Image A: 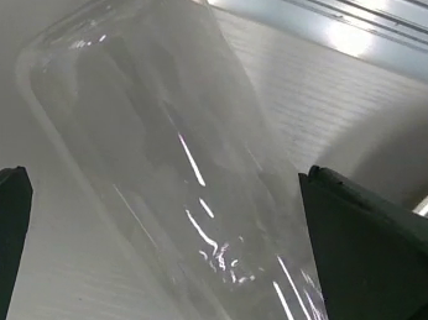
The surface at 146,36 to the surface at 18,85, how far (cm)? 5.6 cm
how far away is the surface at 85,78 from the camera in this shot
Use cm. 19.0 cm
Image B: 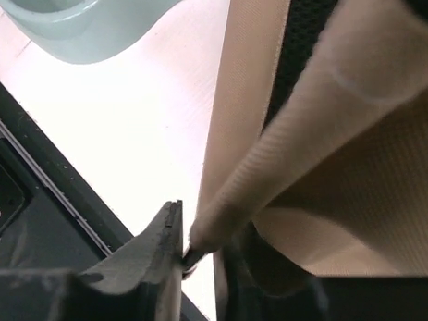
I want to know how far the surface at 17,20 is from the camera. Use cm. 26.5 cm
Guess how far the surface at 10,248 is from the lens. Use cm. 31.6 cm
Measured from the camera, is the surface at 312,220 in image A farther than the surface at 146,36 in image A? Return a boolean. false
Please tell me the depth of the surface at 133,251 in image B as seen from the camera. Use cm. 9.0 cm
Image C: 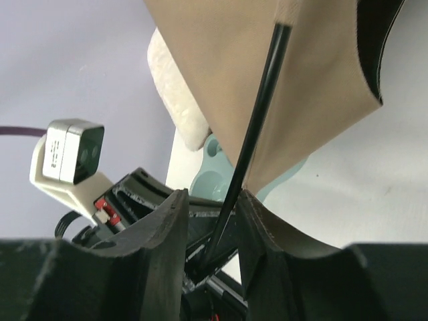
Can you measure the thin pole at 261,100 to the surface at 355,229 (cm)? 28.5 cm
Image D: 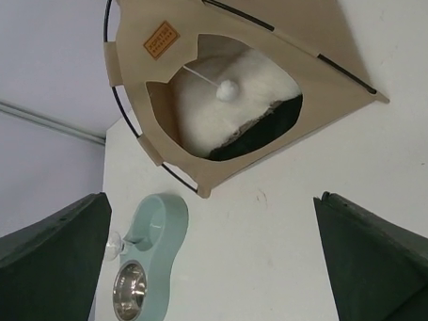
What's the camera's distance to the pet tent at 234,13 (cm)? 48.8 cm
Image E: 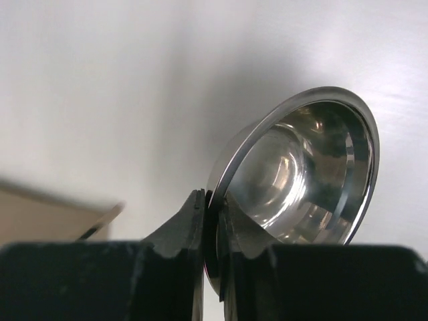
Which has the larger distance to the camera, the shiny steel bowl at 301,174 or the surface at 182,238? the shiny steel bowl at 301,174
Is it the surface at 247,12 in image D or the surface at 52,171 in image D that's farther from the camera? the surface at 52,171 in image D
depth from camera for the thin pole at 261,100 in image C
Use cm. 13.4 cm
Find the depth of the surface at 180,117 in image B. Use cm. 28.2 cm
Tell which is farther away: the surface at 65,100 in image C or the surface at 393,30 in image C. the surface at 65,100 in image C
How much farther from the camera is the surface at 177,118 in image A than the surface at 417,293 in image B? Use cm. 16.6 cm
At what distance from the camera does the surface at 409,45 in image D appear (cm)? 55.0 cm
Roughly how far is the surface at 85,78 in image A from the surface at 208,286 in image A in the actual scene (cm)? 10.8 cm
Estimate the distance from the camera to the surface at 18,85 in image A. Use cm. 18.8 cm
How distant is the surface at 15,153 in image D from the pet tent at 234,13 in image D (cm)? 86.2 cm
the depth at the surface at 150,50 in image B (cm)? 28.9 cm
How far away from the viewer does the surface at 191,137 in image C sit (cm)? 49.8 cm
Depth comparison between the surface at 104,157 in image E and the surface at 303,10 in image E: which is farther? the surface at 104,157 in image E
